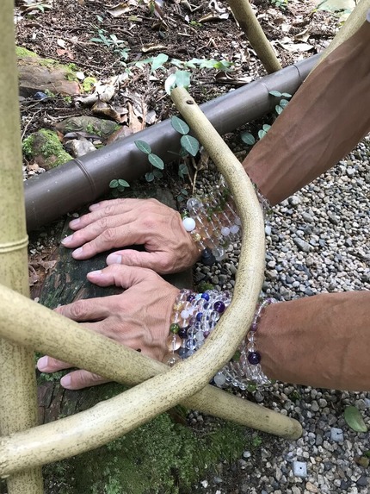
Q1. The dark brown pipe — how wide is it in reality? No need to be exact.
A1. about 5 centimetres

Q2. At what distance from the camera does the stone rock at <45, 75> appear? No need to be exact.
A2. about 121 centimetres

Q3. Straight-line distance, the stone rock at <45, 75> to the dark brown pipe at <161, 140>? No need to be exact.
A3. about 25 centimetres

